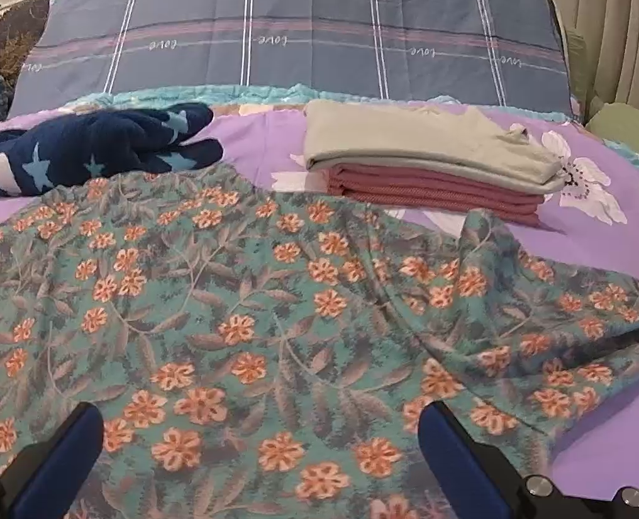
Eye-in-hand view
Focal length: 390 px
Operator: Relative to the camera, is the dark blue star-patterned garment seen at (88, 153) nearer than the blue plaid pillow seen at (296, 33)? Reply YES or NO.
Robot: YES
